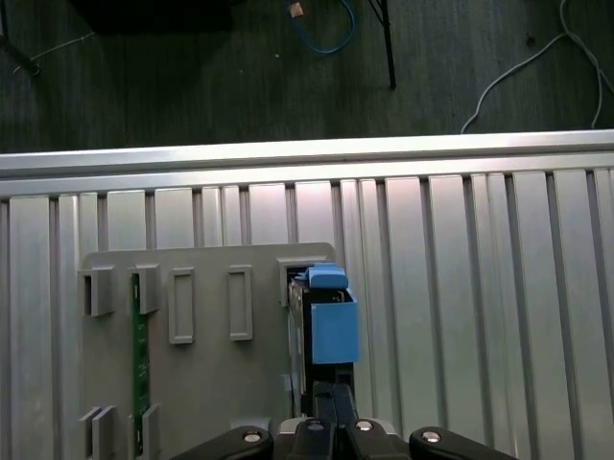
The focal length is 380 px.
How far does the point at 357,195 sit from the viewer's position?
33.3cm

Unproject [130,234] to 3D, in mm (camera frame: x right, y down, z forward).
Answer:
(-147, 0, 316)

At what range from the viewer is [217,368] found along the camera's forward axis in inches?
12.03

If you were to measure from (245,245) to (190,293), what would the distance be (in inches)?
2.27

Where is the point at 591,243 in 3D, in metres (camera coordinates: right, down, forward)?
(0.259, 0.008, 0.343)

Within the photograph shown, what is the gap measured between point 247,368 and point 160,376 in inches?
2.75

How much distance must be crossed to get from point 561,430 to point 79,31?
57.53 inches

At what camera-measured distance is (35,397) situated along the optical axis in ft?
0.99

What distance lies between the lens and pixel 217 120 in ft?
3.78

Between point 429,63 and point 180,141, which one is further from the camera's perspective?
point 429,63

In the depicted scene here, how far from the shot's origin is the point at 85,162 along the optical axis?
317 millimetres

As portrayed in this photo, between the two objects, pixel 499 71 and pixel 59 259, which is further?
pixel 499 71

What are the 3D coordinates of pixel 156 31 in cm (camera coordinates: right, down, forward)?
(-46.3, -62.7, 115.5)

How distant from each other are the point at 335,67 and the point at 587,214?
100.6cm

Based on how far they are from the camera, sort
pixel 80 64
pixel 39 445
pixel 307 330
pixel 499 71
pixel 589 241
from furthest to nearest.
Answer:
1. pixel 499 71
2. pixel 80 64
3. pixel 589 241
4. pixel 39 445
5. pixel 307 330

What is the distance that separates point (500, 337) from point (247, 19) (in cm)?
120.0

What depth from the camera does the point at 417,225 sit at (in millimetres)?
334

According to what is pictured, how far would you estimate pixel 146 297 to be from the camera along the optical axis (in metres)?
0.29

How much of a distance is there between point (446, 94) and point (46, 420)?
4.204ft

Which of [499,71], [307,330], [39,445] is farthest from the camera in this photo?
[499,71]

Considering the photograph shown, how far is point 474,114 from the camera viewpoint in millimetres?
1221

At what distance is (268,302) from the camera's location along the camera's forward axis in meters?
0.31

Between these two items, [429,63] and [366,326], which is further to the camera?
[429,63]
